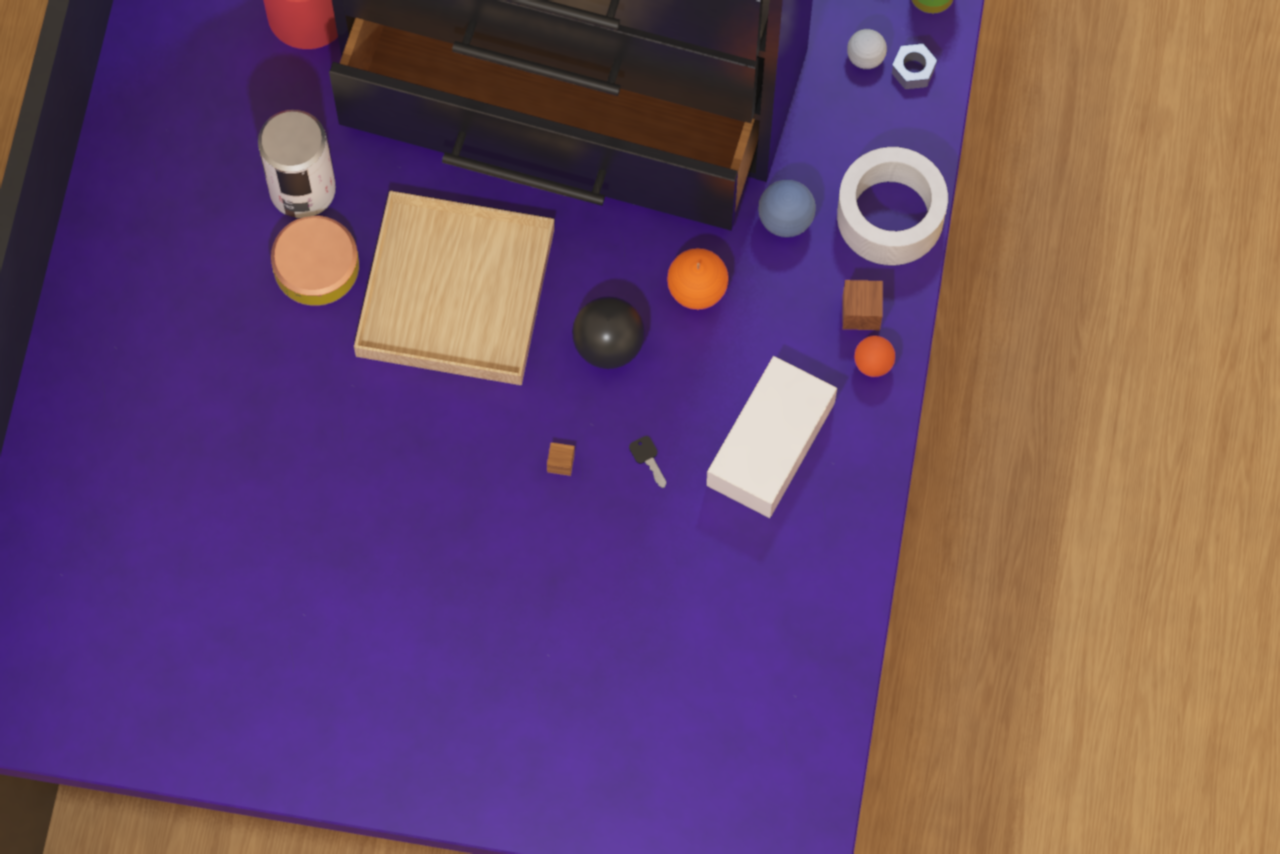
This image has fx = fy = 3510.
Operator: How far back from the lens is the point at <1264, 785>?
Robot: 396 centimetres.
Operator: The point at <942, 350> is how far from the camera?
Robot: 414 centimetres.
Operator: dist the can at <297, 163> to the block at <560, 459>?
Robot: 38 centimetres.
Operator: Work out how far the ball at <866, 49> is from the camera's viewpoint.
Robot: 354 centimetres.
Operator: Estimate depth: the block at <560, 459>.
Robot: 340 centimetres.
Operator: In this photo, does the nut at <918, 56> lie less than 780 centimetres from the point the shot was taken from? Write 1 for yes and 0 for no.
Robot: 1
